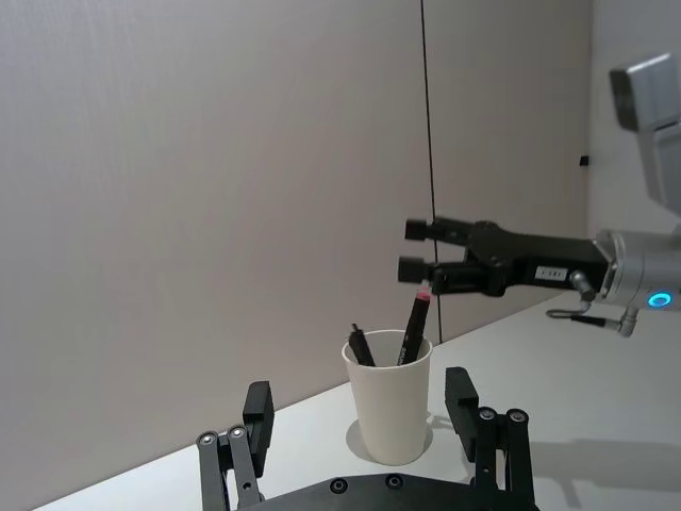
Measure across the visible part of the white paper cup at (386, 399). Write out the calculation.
Real size ≈ 13.2 cm
Edges: (386, 330), (386, 464)
Size in pixels = 464 - 330 = 134 px
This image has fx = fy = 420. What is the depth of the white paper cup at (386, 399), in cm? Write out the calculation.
Depth = focal length × real size / size in pixels = 420 × 13.2 / 134 = 41.4 cm
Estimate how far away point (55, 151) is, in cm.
37.4
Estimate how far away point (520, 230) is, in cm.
71.6
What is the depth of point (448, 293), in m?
0.30
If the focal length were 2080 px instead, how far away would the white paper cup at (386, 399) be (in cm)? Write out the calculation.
Depth = focal length × real size / size in pixels = 2080 × 13.2 / 134 = 204.9 cm
